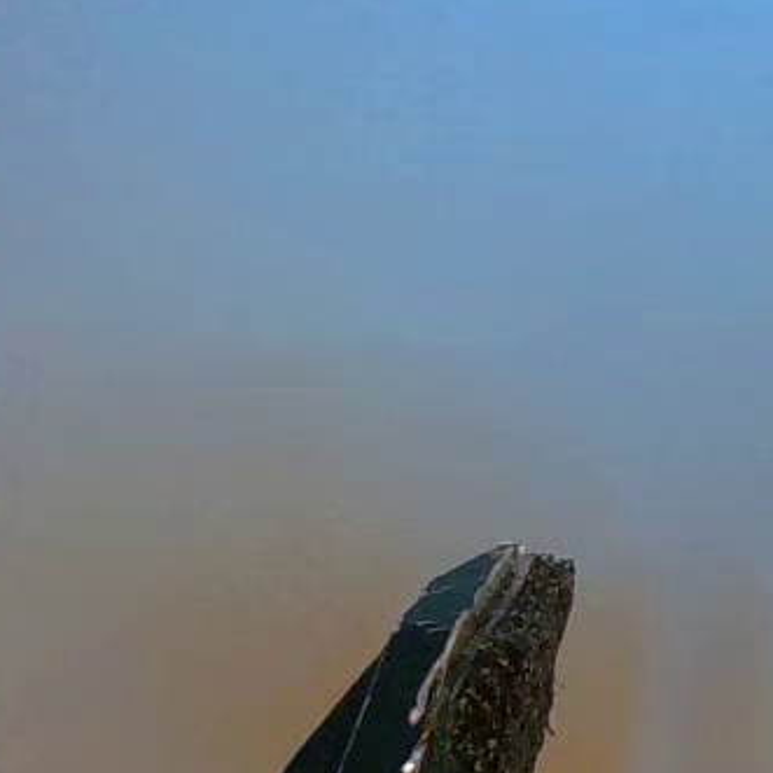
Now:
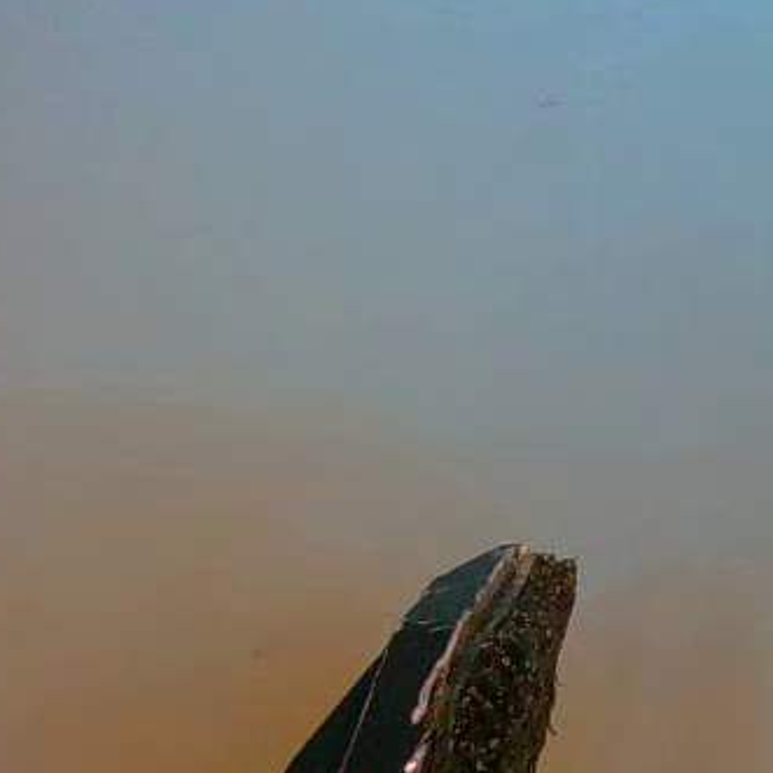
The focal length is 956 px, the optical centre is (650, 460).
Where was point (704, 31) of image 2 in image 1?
[577, 75]
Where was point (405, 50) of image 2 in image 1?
[281, 107]
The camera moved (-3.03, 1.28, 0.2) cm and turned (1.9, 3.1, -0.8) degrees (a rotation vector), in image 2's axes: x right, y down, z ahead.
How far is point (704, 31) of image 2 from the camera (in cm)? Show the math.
Match in image 1: (577, 75)
Lens distortion: small
Corrected for the turn = (577, 75) rotated by (-1.9, -3.1, 0.8) degrees = (531, 108)
Parallax in x = 531 - 704 = -173 px
Pixels from centre = 531 - 650 = -119 px
Depth = (focal length * move right - pixels from centre * move ahead) / parallax = (956 * (-3.03) - (-119) * 0.2) / (-173) = (-2896.68 - (-23.8)) / (-173) = -2872.88 / (-173) = 16.6 cm
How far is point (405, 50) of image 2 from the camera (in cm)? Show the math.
Match in image 1: (281, 107)
Lens distortion: small
Corrected for the turn = (281, 107) rotated by (-1.9, -3.1, 0.8) degrees = (230, 130)
Parallax in x = 230 - 405 = -175 px
Pixels from centre = 230 - 650 = -420 px
Depth = (focal length * move right - pixels from centre * move ahead) / parallax = (956 * (-3.03) - (-420) * 0.2) / (-175) = (-2896.68 - (-84)) / (-175) = -2812.68 / (-175) = 16.1 cm
